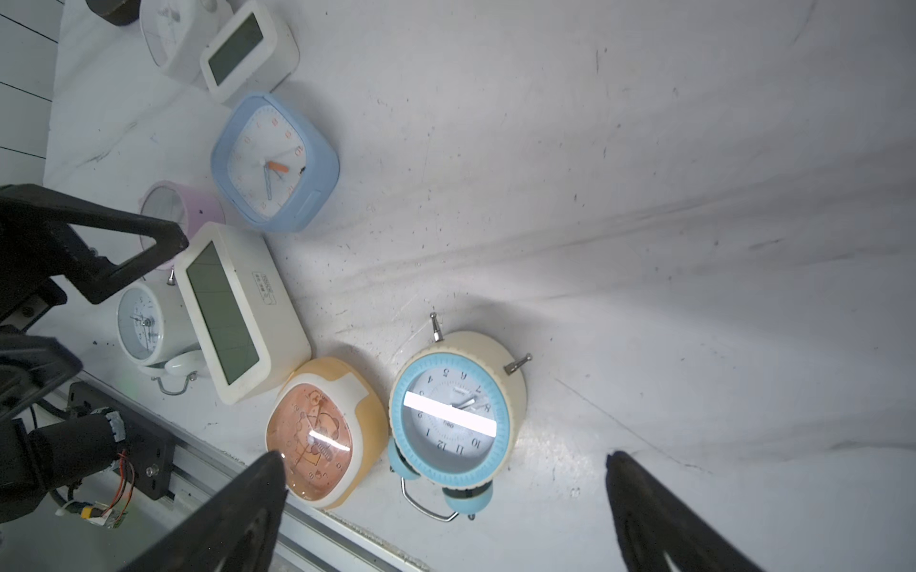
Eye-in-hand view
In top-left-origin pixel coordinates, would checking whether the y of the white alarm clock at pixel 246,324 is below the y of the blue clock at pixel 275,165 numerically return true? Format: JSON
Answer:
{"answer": "no"}
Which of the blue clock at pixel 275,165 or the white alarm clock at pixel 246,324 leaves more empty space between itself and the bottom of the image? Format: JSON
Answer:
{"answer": "the blue clock"}
